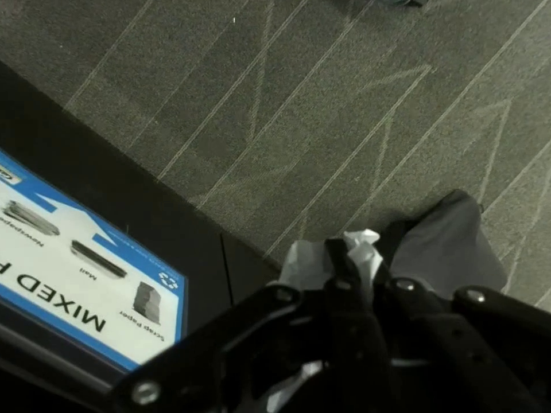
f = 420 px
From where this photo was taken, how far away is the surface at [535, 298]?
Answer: Around 1.185 m.
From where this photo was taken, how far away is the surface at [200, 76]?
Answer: Around 0.896 m.
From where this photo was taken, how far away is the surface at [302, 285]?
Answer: Around 0.149 m.
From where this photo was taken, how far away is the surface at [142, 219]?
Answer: Around 0.604 m.
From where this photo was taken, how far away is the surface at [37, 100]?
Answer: Around 0.722 m.
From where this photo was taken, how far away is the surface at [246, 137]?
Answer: Around 0.949 m.
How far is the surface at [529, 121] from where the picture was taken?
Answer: 1.043 m or so.
